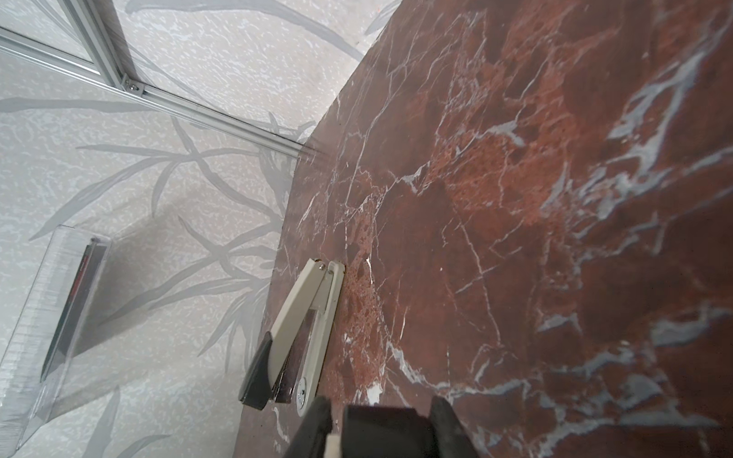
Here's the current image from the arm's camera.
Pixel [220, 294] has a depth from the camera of 74.9 cm.
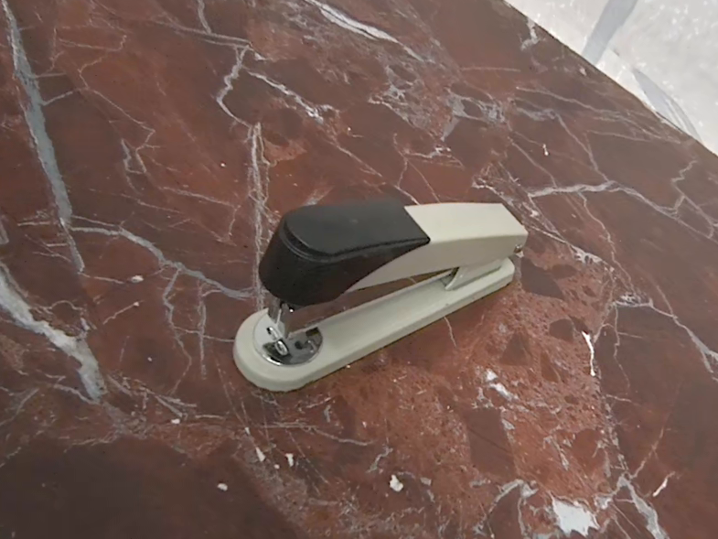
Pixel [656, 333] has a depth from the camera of 33.2 cm.
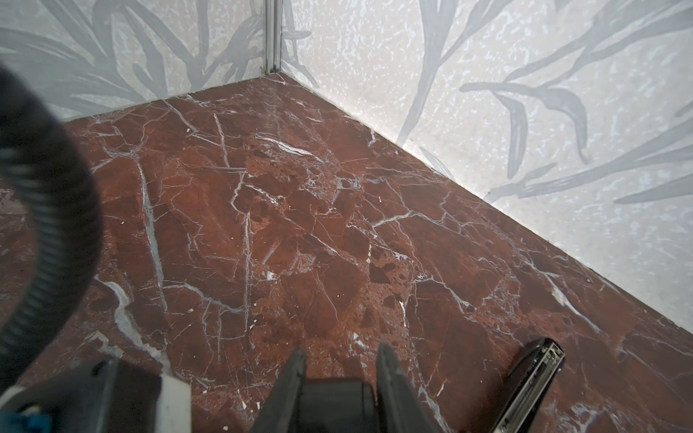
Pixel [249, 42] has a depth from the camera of 57.7 cm.
